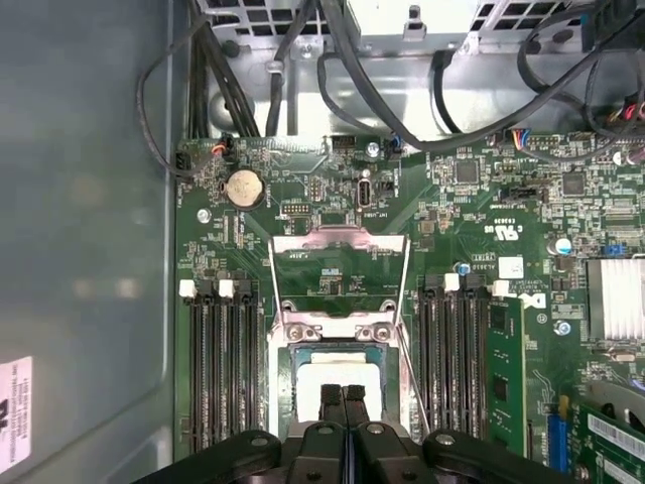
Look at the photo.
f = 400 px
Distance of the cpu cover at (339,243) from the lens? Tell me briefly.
The cpu cover at (339,243) has a depth from the camera of 21.9 cm.
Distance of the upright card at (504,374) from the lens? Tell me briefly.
The upright card at (504,374) has a depth from the camera of 19.2 cm.
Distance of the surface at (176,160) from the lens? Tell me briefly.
The surface at (176,160) has a depth from the camera of 21.8 cm.
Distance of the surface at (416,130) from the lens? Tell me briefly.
The surface at (416,130) has a depth from the camera of 23.5 cm.
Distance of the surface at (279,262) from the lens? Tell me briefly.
The surface at (279,262) has a depth from the camera of 22.0 cm.
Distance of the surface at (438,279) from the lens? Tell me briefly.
The surface at (438,279) has a depth from the camera of 20.2 cm.
